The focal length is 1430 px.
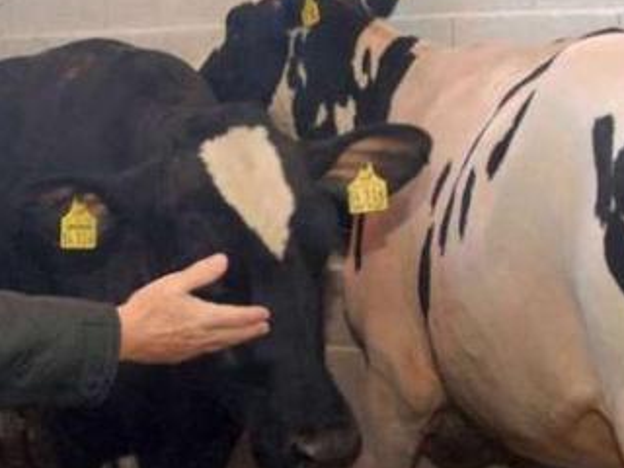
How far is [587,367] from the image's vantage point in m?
2.73

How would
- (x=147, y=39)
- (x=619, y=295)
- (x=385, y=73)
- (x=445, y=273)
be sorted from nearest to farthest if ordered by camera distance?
1. (x=619, y=295)
2. (x=445, y=273)
3. (x=385, y=73)
4. (x=147, y=39)

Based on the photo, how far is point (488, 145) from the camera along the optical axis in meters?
3.04

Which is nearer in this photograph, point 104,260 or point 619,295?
point 619,295

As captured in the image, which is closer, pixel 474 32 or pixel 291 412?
pixel 291 412

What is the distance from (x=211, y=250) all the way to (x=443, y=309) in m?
0.58

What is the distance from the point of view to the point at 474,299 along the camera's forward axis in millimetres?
3010

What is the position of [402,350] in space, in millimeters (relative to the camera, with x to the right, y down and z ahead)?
(222, 287, 3555)

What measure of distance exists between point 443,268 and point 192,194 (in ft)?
1.94

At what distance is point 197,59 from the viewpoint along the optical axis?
15.3ft

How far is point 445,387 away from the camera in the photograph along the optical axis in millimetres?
3419

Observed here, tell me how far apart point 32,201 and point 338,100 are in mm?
1364

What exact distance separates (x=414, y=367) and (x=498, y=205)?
2.44 feet

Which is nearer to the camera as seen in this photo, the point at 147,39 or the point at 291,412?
the point at 291,412

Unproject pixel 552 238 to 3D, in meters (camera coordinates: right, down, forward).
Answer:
(0.45, 0.01, 2.73)

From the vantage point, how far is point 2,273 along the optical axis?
3661 mm

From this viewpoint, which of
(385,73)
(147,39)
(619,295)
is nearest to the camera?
(619,295)

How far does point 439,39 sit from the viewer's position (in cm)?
424

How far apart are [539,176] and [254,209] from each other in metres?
0.56

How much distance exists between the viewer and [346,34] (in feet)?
13.4

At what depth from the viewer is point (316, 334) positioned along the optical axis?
2883mm

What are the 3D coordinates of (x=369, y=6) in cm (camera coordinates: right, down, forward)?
(16, -64, 413)

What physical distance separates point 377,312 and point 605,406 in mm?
1003
